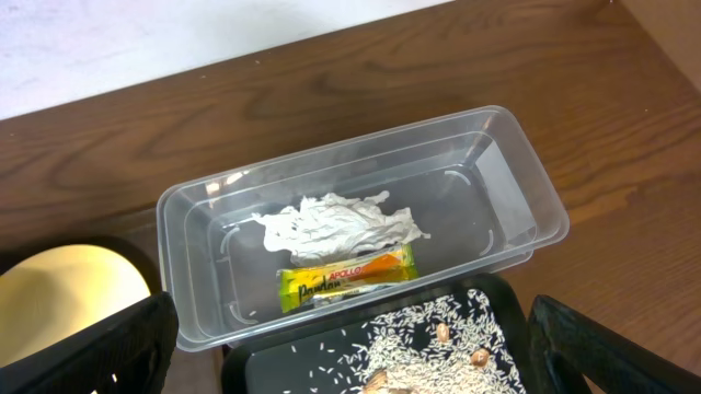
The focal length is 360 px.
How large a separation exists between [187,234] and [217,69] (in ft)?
0.857

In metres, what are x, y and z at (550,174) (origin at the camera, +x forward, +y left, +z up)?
(0.421, -0.242, 0.025)

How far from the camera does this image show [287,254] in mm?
372

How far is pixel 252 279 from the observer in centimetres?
36.3

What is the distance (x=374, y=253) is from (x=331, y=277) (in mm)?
49

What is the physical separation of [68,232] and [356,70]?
1.277 ft

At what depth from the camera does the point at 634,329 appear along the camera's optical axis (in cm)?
35.7

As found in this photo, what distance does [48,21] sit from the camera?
0.358 metres

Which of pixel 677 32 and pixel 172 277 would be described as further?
pixel 677 32

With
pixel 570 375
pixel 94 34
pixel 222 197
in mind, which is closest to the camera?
pixel 570 375

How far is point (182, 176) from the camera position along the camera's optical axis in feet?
1.353

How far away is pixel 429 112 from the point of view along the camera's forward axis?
0.451 metres

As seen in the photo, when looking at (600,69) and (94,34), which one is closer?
(94,34)

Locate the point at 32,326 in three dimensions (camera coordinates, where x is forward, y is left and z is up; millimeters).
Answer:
(348, 311, -130)

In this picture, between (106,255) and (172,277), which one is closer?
(172,277)

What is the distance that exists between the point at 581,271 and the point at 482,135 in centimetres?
18.5

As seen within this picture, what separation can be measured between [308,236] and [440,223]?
144 millimetres

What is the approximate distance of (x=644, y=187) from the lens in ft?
1.368

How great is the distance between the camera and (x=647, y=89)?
471 millimetres

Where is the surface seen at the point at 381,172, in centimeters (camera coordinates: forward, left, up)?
(38.1, -3.7, 2.5)

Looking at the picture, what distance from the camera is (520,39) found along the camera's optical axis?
50.0 centimetres

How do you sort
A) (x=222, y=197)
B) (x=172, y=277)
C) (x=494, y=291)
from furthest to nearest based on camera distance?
1. (x=494, y=291)
2. (x=222, y=197)
3. (x=172, y=277)

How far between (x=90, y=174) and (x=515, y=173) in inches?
18.24
